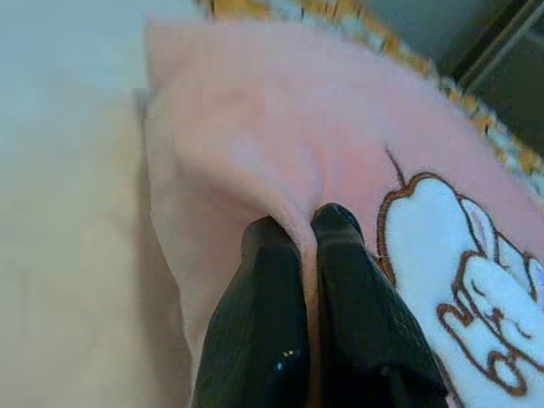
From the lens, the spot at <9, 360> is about 18.4 centimeters away.
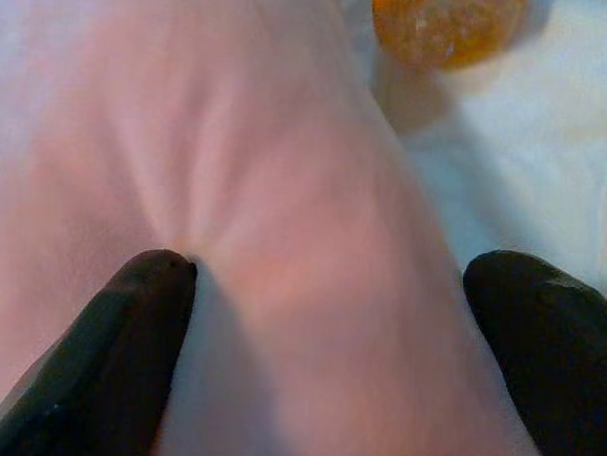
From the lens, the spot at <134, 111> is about 10.7 centimeters away.
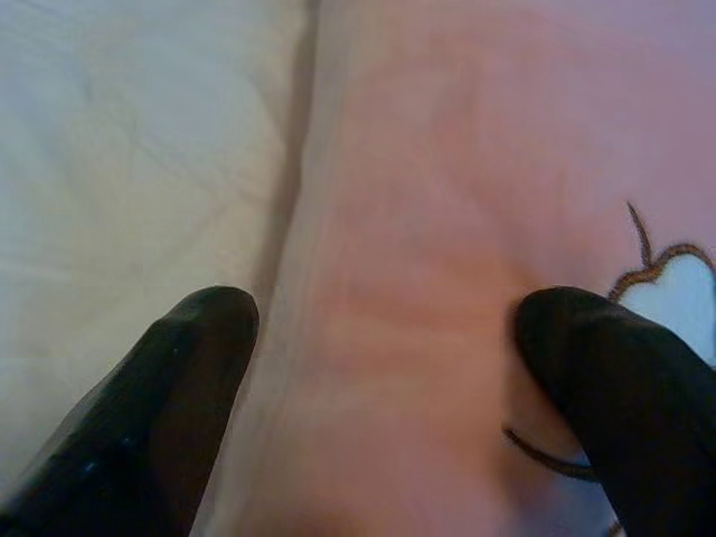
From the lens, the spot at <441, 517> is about 8.8 centimeters away.
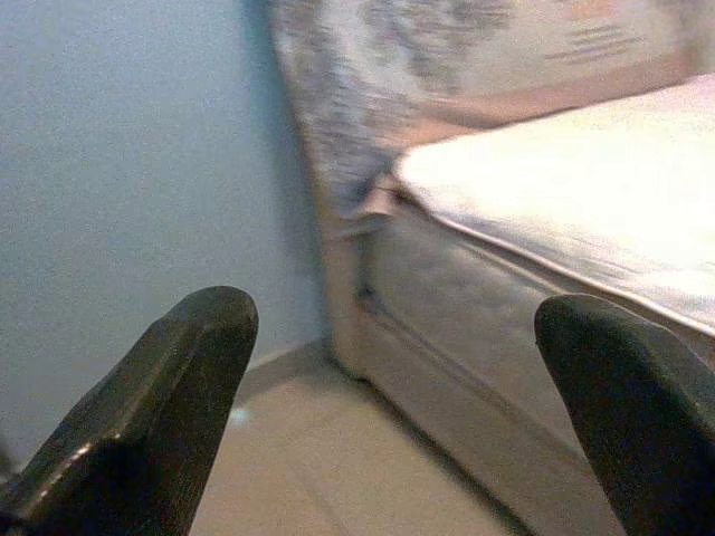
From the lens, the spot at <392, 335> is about 88.6 centimeters away.
